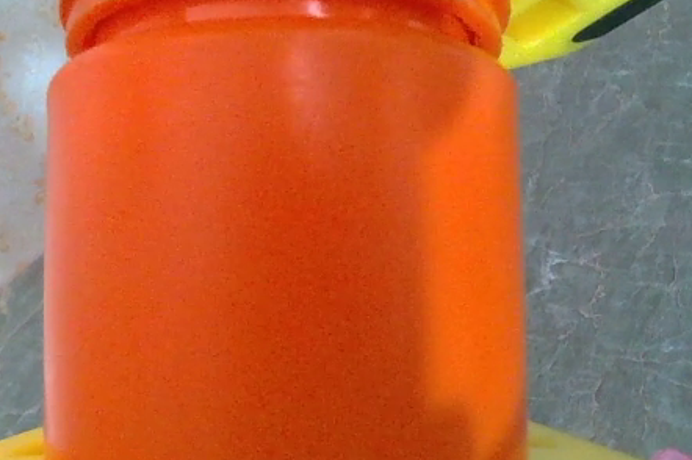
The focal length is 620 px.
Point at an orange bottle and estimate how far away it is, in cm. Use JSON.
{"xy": [285, 230], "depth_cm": 5.2}
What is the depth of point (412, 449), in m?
0.054
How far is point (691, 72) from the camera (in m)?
0.407
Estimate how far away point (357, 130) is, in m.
0.052
